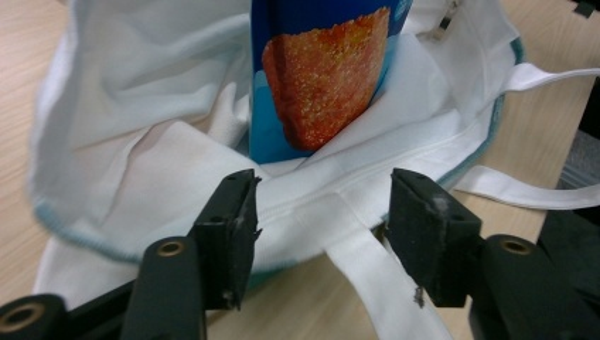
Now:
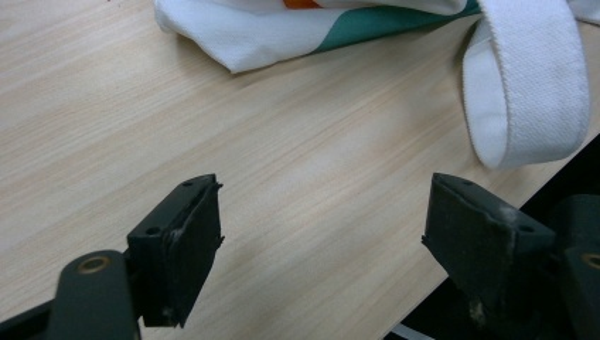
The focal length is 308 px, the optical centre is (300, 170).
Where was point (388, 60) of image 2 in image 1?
[303, 282]
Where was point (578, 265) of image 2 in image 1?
on the gripper
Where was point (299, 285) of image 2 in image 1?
out of view
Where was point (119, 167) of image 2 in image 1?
out of view
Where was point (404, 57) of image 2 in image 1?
[318, 275]
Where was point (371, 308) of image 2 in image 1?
out of view
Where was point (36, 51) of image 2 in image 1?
out of view
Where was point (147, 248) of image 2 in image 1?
on the gripper
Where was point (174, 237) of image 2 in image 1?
on the gripper
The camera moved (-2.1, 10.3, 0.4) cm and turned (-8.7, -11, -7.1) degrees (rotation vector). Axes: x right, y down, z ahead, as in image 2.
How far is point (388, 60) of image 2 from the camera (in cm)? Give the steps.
Match in image 1: (303, 282)
Lens distortion: small
Without the rotation = (303, 282) rotated by (8.7, 11, 7.1) degrees = (351, 236)
Parallax in y = 236 - 60 = 176 px
Pixels from centre = 236 - 170 = 66 px
Depth = (focal length × move down - pixels from centre × move ahead) / parallax = (308 × 10.3 - 66 × 0.4) / 176 = (3172.4 - 26.4) / 176 = 3146 / 176 = 17.9 cm
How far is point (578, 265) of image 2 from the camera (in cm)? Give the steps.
Match in image 1: it moves with the camera, so can't triangulate
Depth by eye ≈ 5.8 cm
